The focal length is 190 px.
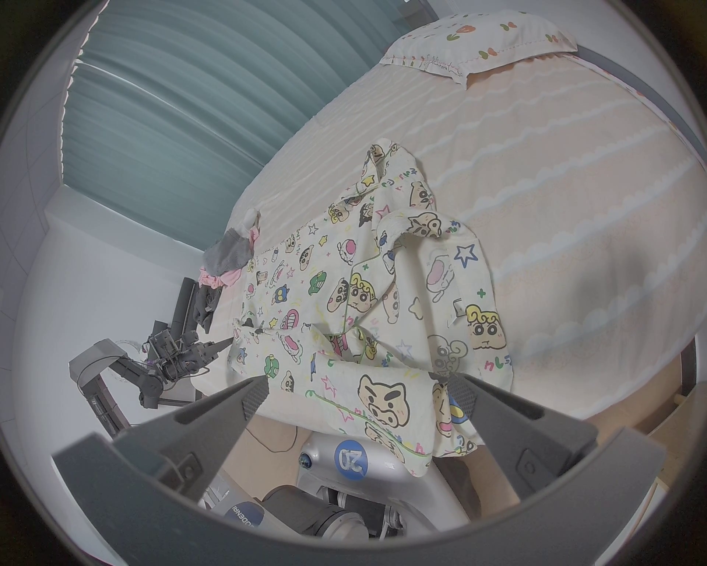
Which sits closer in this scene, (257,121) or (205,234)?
(257,121)

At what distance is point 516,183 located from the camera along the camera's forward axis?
0.159 meters

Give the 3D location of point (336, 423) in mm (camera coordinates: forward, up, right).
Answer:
(189, -160, -19)

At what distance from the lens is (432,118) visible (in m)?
0.273

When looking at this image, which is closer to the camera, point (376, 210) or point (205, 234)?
point (376, 210)

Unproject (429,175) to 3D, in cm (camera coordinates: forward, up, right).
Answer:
(24.4, 15.7, 11.0)

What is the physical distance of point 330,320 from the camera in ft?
0.876

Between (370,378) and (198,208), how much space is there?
2423mm

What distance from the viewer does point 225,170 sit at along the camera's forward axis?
1361 mm

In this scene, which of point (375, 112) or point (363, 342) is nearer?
point (363, 342)

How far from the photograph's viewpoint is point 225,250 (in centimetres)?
60.9

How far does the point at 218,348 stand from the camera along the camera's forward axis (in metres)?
0.397

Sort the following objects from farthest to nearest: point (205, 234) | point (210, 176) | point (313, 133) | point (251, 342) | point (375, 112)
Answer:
point (205, 234) > point (210, 176) > point (313, 133) > point (375, 112) > point (251, 342)

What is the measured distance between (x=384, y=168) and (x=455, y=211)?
0.501ft

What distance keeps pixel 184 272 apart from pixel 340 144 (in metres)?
2.680

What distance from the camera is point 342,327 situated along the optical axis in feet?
0.813

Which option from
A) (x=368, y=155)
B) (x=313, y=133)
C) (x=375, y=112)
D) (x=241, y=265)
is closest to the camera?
(x=368, y=155)

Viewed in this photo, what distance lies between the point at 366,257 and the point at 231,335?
515mm

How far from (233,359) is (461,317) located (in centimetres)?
48.6

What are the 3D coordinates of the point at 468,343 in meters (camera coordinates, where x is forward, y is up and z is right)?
(0.153, -0.054, 0.104)

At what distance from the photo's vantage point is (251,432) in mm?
1001

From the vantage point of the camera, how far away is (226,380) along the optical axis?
45.8cm

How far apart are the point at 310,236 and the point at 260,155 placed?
1.529 meters
